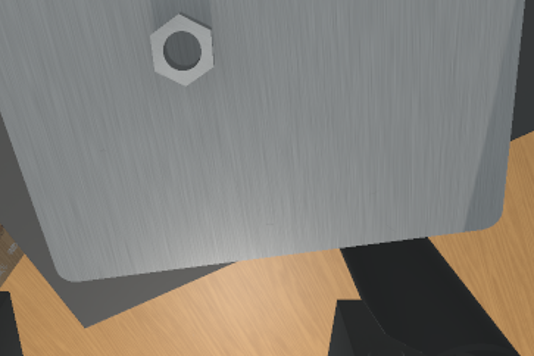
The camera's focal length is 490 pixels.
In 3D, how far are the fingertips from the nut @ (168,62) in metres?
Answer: 0.182 meters in a straight line.
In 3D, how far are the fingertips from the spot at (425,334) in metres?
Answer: 0.304 meters in a straight line.
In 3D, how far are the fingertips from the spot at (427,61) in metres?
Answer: 0.232 meters in a straight line.
